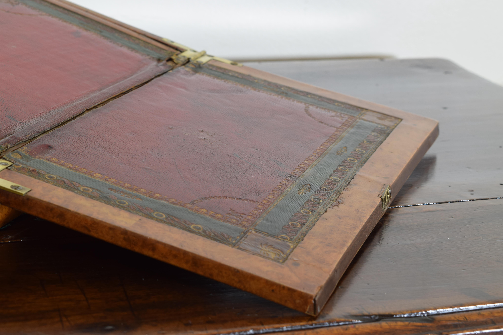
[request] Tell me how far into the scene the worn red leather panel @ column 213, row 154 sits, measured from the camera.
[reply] Its depth is about 410 millimeters.
